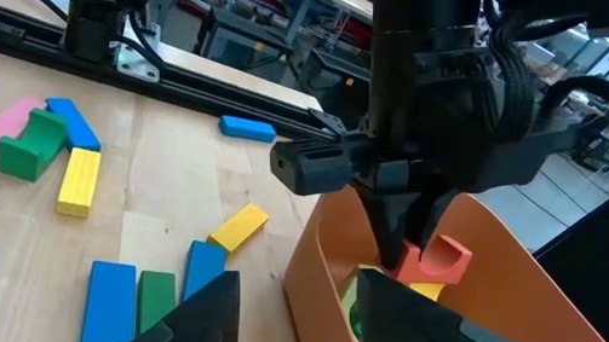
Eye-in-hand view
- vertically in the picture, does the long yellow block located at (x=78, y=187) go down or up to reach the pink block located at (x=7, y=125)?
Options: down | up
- up
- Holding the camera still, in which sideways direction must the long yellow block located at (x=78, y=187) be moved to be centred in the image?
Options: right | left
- right
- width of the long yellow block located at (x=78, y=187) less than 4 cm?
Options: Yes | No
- Yes
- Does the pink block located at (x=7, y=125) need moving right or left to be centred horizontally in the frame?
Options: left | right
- right
